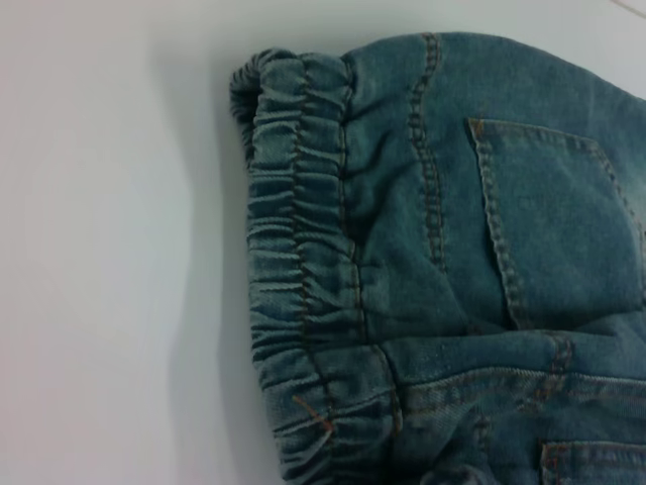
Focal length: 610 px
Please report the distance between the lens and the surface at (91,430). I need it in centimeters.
18.5 cm
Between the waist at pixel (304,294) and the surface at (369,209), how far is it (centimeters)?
4.6 cm
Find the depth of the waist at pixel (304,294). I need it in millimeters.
230 mm
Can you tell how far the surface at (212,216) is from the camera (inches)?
8.9 in
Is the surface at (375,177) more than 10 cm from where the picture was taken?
yes
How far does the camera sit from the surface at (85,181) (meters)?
0.207 m
